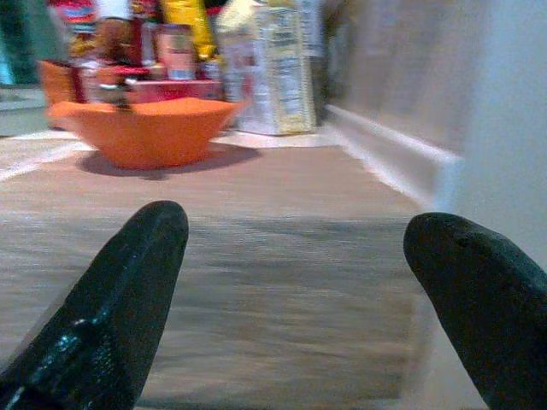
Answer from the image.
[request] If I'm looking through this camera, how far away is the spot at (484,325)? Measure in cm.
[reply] About 7.0 centimetres from the camera.
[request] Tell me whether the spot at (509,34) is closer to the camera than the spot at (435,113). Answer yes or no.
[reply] Yes
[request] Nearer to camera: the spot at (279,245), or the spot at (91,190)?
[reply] The spot at (279,245) is closer.
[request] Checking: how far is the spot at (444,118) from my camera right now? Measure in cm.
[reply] Around 21.0 centimetres.
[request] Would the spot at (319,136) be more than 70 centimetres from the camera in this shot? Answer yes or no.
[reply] No
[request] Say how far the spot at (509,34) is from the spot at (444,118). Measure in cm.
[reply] ~5.4 centimetres
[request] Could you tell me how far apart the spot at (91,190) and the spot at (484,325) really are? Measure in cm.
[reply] Approximately 27.9 centimetres.
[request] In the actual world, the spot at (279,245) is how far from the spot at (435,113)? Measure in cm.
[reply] Somewhere around 13.3 centimetres.
